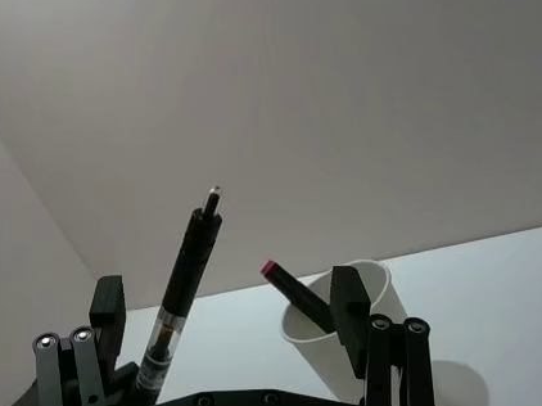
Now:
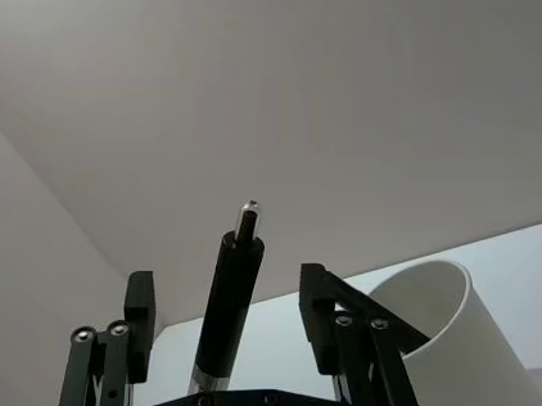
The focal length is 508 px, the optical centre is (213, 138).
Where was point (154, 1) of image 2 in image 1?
[141, 5]
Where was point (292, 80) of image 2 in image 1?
[259, 92]
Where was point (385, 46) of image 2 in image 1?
[345, 72]
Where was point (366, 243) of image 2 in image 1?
[311, 248]
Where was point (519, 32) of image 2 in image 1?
[458, 74]
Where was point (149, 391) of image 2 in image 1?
hidden
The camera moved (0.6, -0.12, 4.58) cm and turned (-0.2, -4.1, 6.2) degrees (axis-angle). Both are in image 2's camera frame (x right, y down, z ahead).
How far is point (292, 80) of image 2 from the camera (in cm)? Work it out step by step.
Same point in image 1: (259, 92)
Lens distortion: small
With the camera's turn undone = (259, 92) rotated by (0.2, 4.1, -6.2) degrees = (290, 83)
Parallax in y = 83 - 80 = 3 px, too small to triangulate
Depth by eye ~ 54.5 cm
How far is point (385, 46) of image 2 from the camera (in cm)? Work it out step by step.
Same point in image 1: (345, 72)
Lens distortion: small
With the camera's turn undone = (345, 72) rotated by (0.2, 4.1, -6.2) degrees = (376, 53)
Parallax in x = 376 - 385 = -9 px, too small to triangulate
Depth by eye ~ 47.1 cm
